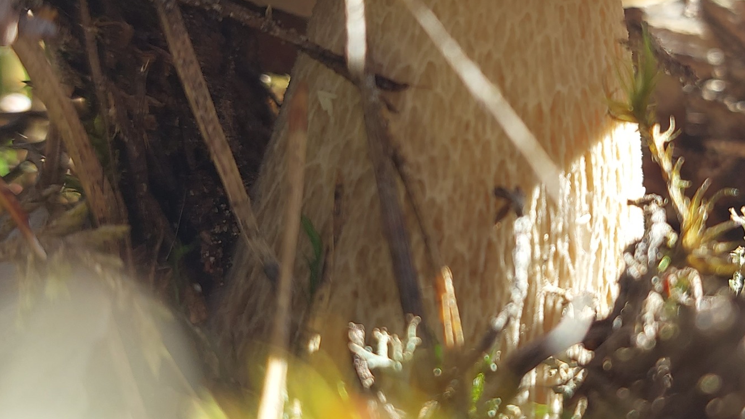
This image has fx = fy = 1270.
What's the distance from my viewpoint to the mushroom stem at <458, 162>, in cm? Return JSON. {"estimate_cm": 15.3}
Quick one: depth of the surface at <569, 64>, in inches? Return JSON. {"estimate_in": 6.2}
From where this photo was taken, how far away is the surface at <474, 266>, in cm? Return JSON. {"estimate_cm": 15.1}
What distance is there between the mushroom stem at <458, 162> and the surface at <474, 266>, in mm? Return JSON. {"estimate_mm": 13}
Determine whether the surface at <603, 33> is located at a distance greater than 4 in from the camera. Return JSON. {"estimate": true}
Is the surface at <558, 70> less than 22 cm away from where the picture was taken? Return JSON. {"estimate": true}
